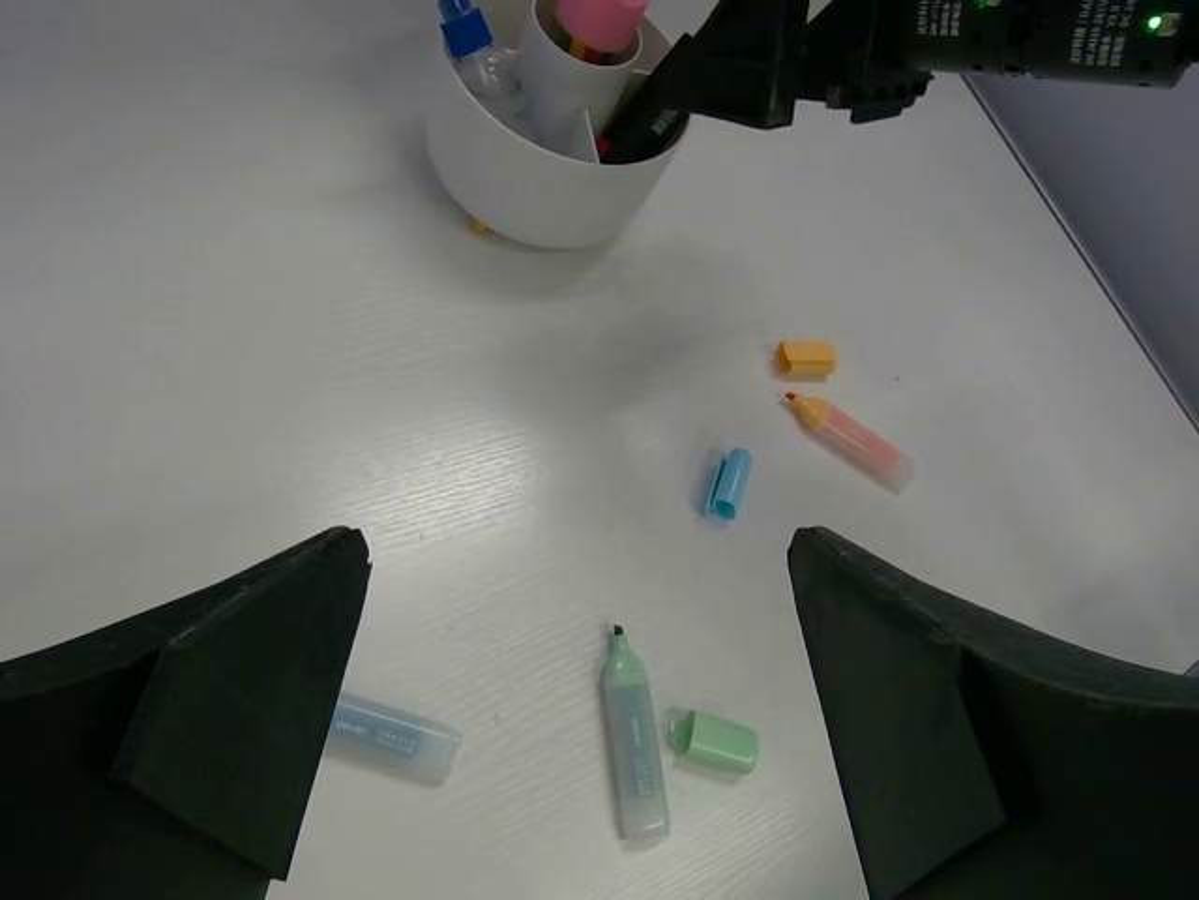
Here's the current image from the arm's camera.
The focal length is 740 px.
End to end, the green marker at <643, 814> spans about 0.102 meters.
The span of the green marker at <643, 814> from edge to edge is 0.022 meters.
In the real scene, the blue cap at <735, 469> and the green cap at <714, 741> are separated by 0.153 meters, point to point.
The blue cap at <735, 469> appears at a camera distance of 0.435 meters.
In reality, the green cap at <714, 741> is 0.024 meters wide.
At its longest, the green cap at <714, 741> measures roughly 0.047 meters.
